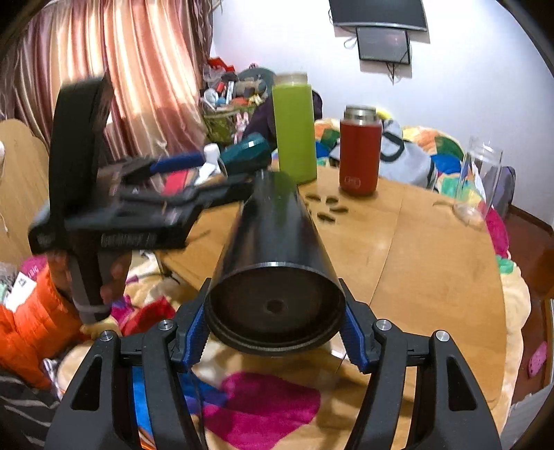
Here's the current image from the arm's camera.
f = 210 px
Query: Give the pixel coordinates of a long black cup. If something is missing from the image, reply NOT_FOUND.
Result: (x=277, y=242)
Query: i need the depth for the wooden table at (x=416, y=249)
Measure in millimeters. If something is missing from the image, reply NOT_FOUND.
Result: 193
